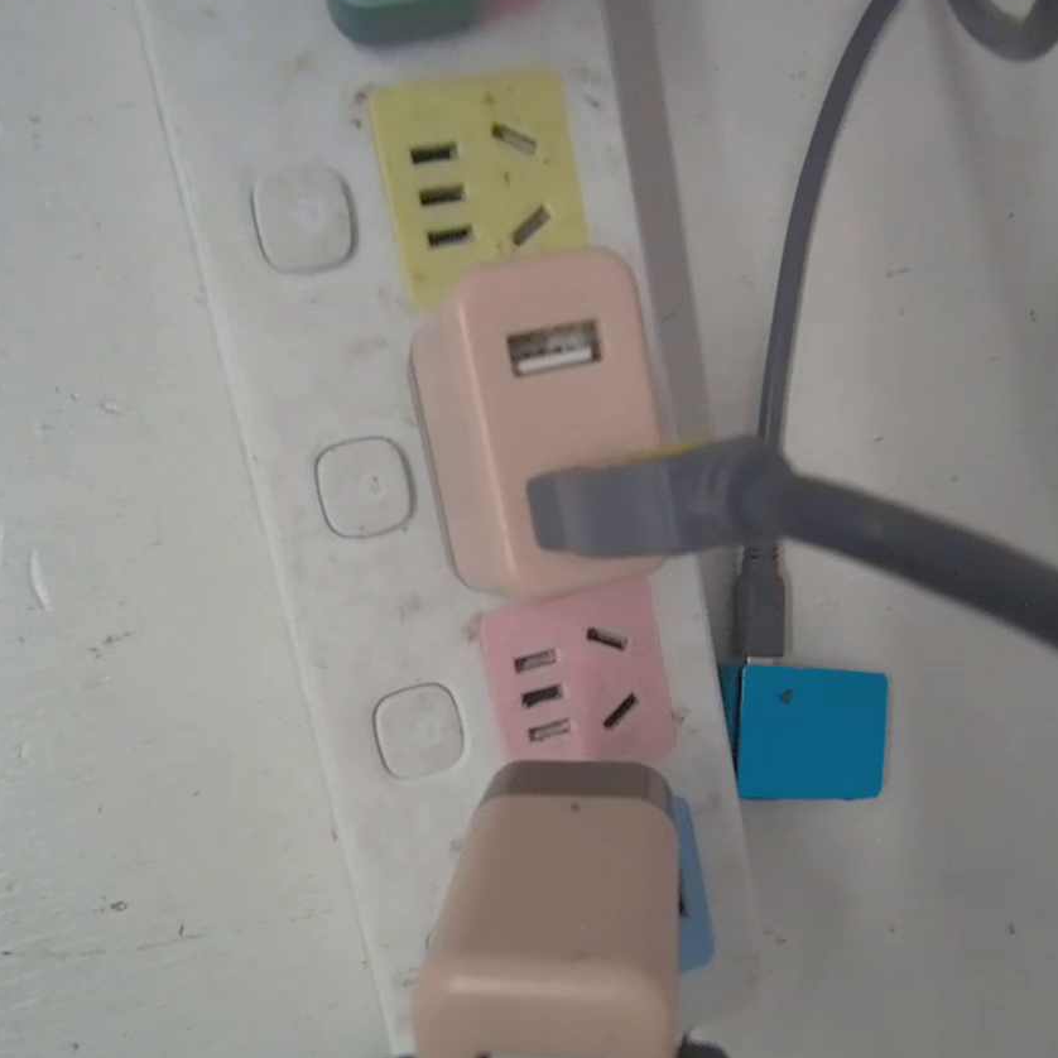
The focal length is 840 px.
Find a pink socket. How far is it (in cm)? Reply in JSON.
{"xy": [567, 672], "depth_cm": 15.8}
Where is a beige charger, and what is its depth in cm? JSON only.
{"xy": [544, 971], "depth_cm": 7.3}
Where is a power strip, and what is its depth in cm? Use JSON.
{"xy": [239, 81], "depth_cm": 13.8}
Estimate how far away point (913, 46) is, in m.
0.21
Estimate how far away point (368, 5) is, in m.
0.13
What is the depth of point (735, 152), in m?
0.20
